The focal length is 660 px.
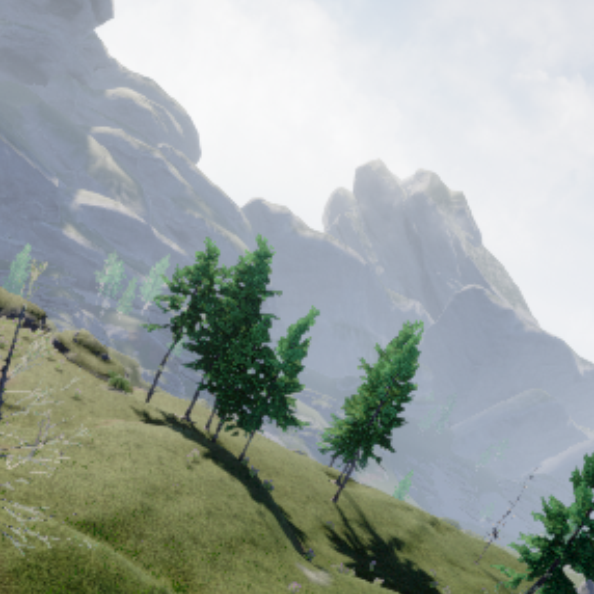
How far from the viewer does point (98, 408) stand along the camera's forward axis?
4250 centimetres

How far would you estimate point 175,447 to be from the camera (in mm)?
36580

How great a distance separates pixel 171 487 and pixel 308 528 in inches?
462

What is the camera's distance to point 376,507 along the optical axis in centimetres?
4780

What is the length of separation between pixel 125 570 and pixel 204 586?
526 centimetres

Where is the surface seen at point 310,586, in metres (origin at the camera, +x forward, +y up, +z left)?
(28.40, -13.17, -0.59)

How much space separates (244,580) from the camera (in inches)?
1039

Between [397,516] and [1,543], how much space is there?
34.6 meters

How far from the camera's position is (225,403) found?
1637 inches

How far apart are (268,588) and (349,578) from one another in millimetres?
6421

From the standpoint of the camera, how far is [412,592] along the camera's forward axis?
120ft

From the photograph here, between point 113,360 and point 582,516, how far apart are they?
35734mm

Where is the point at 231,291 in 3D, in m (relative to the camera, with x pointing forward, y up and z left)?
(46.52, -0.08, 4.10)

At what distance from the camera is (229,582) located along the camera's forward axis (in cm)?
2585

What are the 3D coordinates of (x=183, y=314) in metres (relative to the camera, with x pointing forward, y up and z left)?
(49.14, -1.71, 7.69)

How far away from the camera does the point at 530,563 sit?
91.7 feet

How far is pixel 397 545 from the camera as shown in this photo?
43185 millimetres
